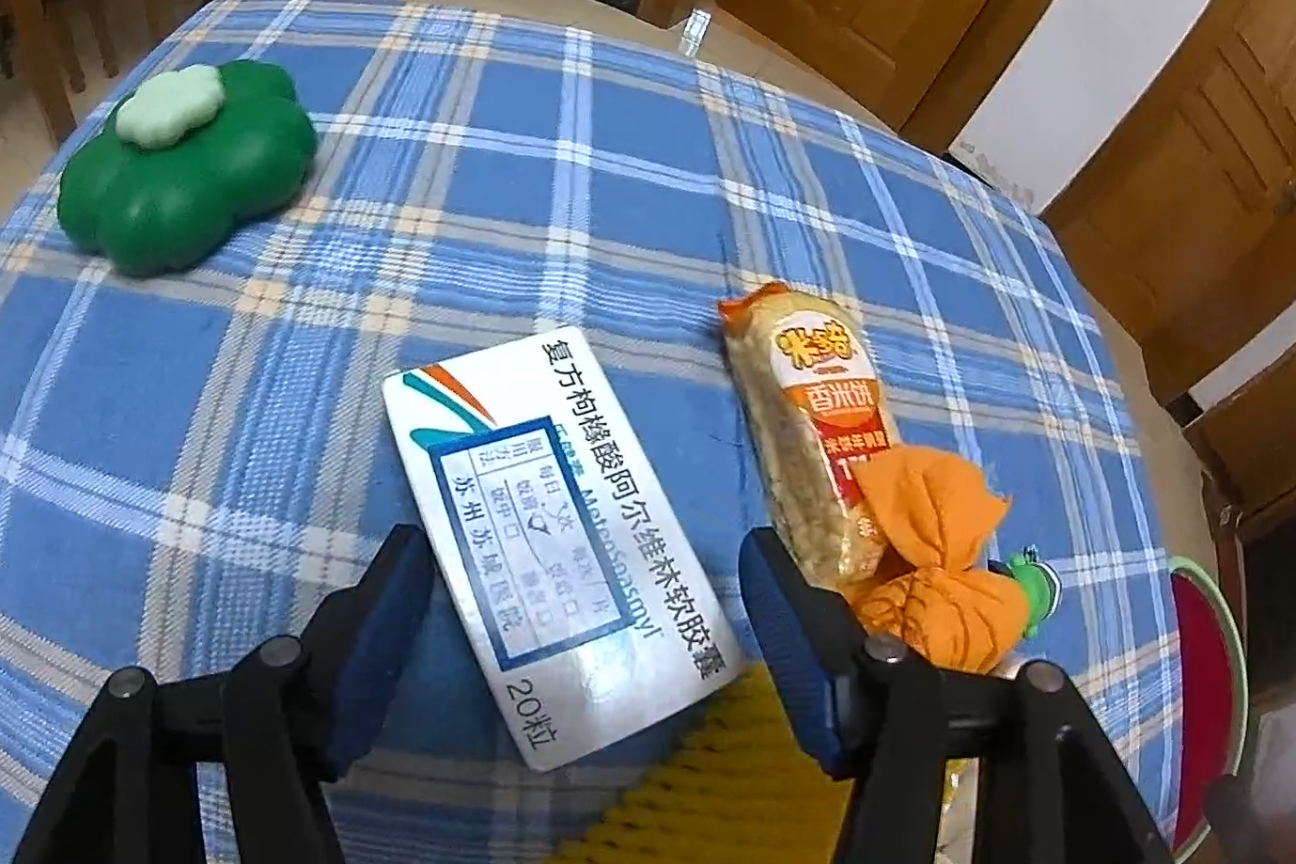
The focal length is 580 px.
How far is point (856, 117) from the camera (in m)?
1.483
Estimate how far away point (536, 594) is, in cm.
11.3
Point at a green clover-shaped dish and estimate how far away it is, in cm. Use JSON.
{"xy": [154, 212], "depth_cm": 12.1}
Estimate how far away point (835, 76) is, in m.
1.541
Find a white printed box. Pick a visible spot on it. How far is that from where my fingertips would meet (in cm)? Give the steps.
Where the fingertips would meet: pixel (592, 537), depth ≈ 13.1 cm
White printed box: pixel (598, 627), depth ≈ 11.3 cm
Ahead = object depth - fingertip depth = 11.3 - 13.1 = -1.8 cm
Right of the fingertips ≈ 0.1 cm
Down from the fingertips ≈ 1.5 cm
Distance = √(ahead² + right² + down²) = √((-1.8)² + 0.1² + 1.5²) = 2.3 cm
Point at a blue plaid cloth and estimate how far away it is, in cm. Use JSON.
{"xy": [122, 470], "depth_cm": 10.8}
